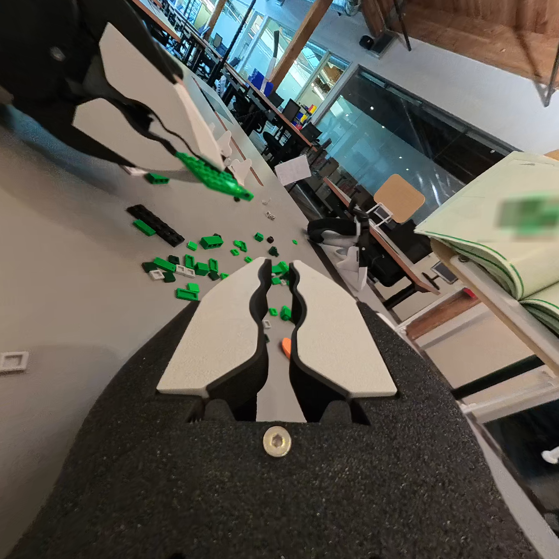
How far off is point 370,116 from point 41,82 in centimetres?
560.6

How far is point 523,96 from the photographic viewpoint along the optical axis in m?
2.948

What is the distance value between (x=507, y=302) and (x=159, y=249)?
1.278 feet

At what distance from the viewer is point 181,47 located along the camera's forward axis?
4.368 meters

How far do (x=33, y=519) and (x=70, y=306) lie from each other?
0.281 feet

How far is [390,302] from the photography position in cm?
187.2

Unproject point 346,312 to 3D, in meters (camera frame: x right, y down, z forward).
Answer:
(0.025, 0.013, 0.089)

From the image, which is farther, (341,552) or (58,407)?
(58,407)

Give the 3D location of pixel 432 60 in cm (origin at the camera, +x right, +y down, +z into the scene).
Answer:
(243.4, -348.5, 373.0)

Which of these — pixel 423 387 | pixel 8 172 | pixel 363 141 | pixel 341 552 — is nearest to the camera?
pixel 341 552

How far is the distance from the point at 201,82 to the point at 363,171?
13.172 feet

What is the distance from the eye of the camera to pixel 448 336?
3152 millimetres

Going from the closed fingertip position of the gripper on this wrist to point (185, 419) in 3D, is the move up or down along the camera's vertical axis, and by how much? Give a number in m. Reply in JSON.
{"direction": "down", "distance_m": 0.043}

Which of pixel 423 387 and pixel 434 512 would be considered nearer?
pixel 434 512

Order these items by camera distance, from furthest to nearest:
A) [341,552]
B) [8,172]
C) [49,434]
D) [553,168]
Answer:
[553,168], [8,172], [49,434], [341,552]

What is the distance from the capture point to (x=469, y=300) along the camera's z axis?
1955 millimetres

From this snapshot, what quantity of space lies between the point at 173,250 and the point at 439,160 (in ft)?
15.172

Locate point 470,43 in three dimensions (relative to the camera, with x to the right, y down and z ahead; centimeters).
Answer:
(272.9, -336.4, 334.3)

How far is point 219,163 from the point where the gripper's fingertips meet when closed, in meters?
0.097

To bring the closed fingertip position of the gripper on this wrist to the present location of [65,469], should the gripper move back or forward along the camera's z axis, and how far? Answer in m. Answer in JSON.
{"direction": "back", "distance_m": 0.095}

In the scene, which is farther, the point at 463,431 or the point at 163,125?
the point at 163,125

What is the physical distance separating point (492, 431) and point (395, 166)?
4.001m

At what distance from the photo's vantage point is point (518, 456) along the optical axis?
2609 mm

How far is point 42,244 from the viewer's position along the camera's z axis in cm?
13.5

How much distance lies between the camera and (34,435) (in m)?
0.088

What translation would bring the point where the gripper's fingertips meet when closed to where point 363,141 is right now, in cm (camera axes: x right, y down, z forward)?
(162.2, -265.7, 440.2)

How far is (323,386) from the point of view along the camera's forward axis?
66mm
